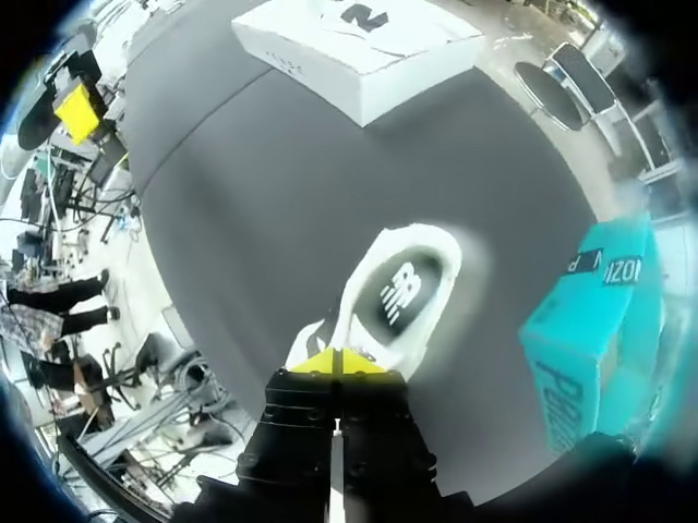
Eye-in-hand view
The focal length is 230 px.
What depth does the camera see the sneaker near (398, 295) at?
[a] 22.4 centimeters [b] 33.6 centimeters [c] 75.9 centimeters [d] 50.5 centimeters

[a]

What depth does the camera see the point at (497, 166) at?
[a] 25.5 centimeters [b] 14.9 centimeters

[a]

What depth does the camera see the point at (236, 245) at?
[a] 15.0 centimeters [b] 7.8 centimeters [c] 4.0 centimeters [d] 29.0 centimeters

[d]

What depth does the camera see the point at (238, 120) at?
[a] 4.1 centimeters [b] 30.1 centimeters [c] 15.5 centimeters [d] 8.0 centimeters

[b]

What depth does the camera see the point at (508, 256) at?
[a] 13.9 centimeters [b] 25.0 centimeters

[b]

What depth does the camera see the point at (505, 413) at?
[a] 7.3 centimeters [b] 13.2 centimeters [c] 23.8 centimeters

[c]

